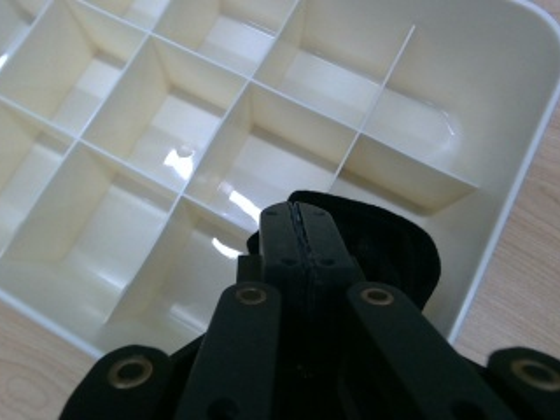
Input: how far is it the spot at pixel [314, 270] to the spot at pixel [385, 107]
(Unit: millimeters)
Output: 173 mm
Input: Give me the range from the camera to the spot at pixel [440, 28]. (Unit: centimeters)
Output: 18.1 cm
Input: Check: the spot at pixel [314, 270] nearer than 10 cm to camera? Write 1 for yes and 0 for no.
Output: 1
